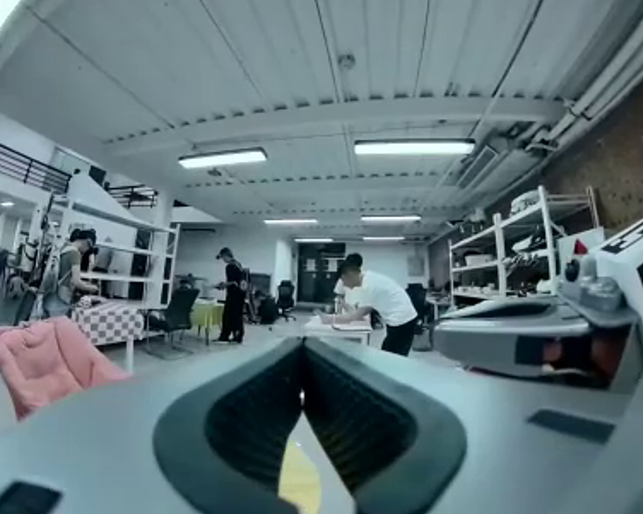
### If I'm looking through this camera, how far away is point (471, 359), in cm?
That's 14 cm.

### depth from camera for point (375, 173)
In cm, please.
Depth: 403 cm.

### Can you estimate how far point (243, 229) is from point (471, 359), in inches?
Around 208 in, point to point.

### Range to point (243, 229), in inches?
Maybe 202 in.

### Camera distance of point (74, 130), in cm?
Around 230 cm.

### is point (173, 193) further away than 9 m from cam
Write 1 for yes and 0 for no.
0

